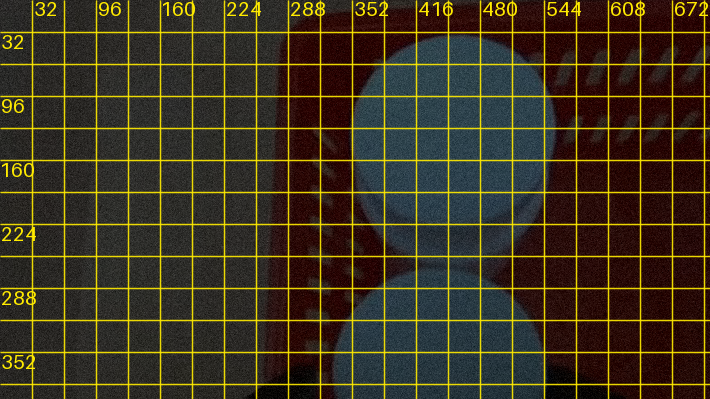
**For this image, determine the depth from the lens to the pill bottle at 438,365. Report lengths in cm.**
The pill bottle at 438,365 sits 9.1 cm from the camera.

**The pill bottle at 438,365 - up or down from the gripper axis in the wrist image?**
In this camera frame, the fingers aim at the pill bottle at 438,365 once they move up.

